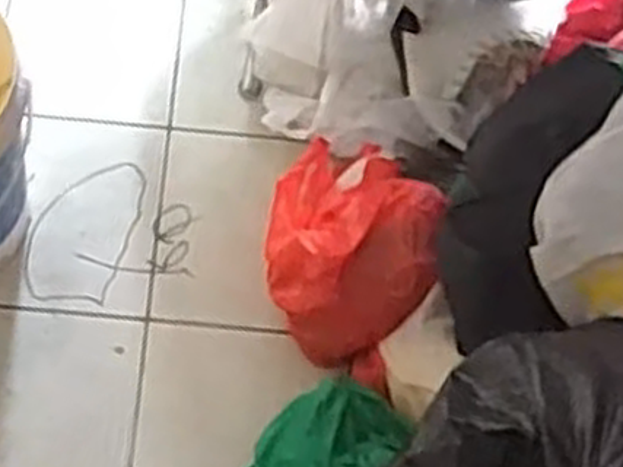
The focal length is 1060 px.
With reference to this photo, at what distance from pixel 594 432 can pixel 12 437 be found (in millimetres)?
760

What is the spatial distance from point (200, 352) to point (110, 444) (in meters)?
0.176

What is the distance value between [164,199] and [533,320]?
614 mm

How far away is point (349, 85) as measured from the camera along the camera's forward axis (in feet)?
5.096

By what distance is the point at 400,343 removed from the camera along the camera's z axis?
4.491 feet

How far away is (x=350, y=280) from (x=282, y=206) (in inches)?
7.06

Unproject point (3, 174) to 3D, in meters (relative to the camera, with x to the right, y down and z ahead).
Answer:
(-0.378, -0.072, 1.274)

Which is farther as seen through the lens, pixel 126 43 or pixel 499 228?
pixel 126 43

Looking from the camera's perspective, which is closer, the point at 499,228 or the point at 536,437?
the point at 536,437

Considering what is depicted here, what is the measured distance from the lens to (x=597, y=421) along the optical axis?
3.420 ft

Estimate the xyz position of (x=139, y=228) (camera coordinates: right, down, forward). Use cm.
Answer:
(-25.8, -0.7, 157.2)

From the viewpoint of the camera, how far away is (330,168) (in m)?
1.588

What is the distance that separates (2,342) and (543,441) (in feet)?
2.475

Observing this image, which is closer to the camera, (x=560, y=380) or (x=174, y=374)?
(x=560, y=380)

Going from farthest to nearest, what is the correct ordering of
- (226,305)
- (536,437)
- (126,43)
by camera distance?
(126,43) > (226,305) > (536,437)

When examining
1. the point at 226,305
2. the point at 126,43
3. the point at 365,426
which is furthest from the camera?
the point at 126,43

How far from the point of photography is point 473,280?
4.168ft

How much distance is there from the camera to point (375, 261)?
1.350 meters

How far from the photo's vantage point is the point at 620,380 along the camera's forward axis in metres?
1.069

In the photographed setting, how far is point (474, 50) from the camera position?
5.005 ft

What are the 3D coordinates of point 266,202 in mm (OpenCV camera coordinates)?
(-68, -47, 1572)

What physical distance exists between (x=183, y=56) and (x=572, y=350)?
861 millimetres

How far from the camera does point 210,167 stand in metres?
1.611
